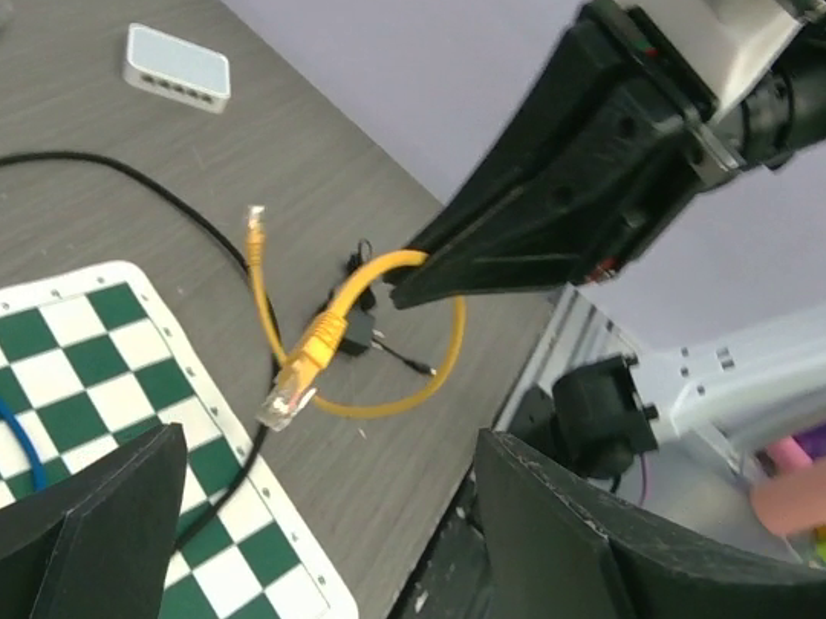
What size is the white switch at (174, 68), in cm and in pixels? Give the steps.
Physical size ≈ 10.7 cm
Edges: (126, 52), (230, 87)
Size in pixels = √((230 − 126)² + (87 − 52)²) = 110 px
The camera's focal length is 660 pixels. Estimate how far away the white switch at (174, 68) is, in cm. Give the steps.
Depth = focal length × physical size / size in pixels = 660 × 10.7 / 110 = 64.2 cm
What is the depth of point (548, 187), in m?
0.242
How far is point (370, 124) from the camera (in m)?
0.833
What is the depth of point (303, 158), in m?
0.729
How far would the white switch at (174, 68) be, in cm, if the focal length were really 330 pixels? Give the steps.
Depth = focal length × physical size / size in pixels = 330 × 10.7 / 110 = 32.1 cm
